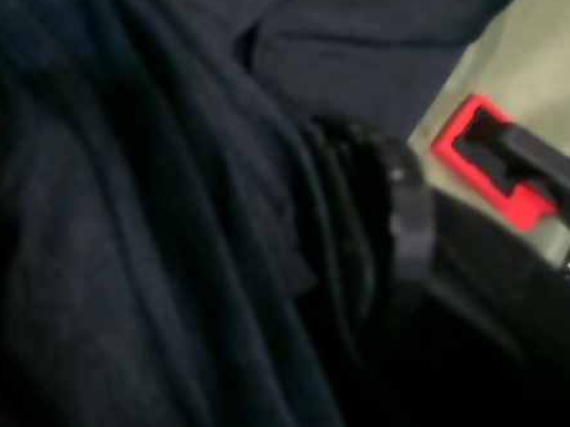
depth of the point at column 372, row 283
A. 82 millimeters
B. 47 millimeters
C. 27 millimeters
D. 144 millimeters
A
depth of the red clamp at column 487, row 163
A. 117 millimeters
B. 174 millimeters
B
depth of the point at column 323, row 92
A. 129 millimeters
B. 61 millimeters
A
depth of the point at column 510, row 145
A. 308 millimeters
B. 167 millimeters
B
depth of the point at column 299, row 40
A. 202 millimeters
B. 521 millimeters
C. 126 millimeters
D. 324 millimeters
C
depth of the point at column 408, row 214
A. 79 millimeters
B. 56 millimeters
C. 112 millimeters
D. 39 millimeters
A
